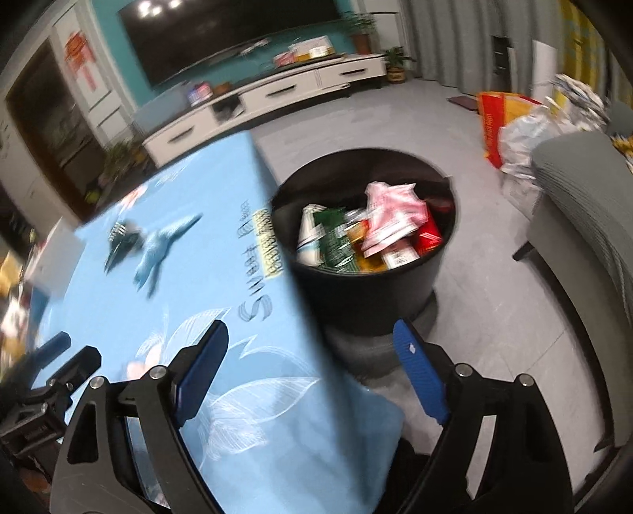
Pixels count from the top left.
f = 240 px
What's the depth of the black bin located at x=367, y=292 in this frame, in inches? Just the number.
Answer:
8.7
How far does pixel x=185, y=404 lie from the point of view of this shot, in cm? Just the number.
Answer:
6.1
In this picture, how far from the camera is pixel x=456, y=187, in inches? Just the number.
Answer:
32.0
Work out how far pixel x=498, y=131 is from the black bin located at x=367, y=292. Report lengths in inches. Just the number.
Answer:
41.6
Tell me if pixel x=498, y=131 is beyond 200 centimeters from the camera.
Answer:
no
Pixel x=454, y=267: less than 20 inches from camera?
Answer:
no
